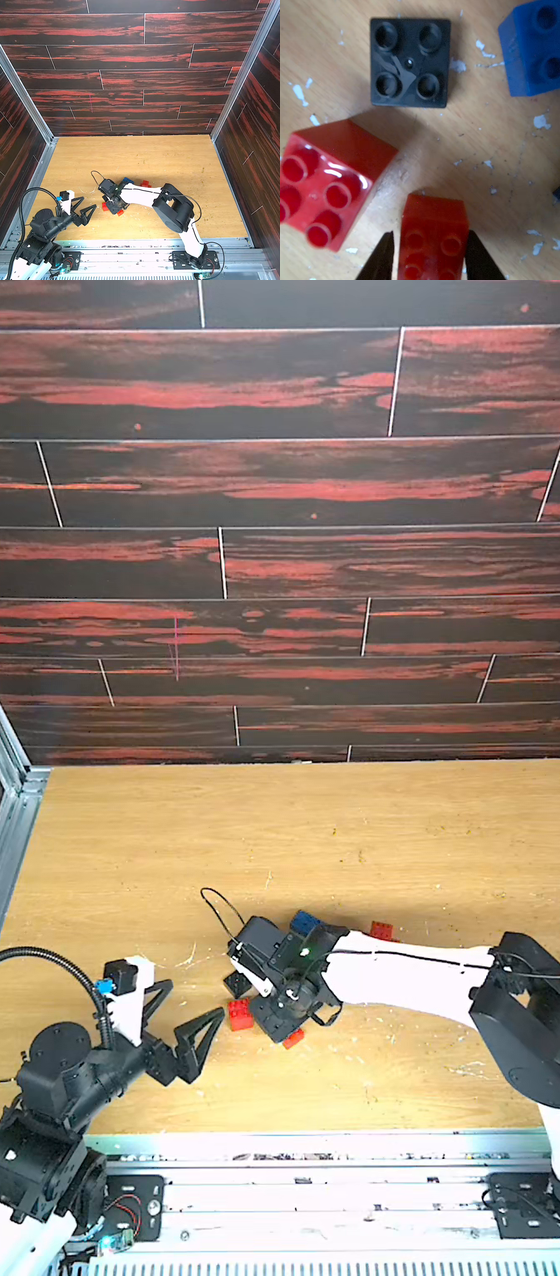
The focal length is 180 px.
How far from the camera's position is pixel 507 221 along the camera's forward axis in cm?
10.1

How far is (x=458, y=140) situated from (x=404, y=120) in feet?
0.10

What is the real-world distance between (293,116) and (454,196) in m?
0.10

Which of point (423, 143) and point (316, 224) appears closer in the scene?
point (316, 224)

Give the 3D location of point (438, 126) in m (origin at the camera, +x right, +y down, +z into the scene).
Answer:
(0.010, -0.007, 0.093)

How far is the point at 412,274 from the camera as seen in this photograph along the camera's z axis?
0.08 metres

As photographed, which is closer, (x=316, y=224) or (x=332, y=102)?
(x=316, y=224)

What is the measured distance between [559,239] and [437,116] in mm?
93

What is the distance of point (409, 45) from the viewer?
6.9 centimetres

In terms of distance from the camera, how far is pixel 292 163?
61 millimetres

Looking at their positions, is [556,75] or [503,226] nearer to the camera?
[556,75]

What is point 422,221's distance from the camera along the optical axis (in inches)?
3.21

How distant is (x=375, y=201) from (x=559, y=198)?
96mm

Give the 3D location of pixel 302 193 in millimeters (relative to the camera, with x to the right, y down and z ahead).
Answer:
(-40, 17, 64)

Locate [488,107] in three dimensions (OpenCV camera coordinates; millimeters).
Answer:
(34, -15, 90)

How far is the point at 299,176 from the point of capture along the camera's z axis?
0.06 meters

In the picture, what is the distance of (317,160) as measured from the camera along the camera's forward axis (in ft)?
0.20

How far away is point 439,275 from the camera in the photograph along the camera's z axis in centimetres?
8.3

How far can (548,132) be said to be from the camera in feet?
0.29

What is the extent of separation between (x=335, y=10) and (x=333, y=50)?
0.055ft
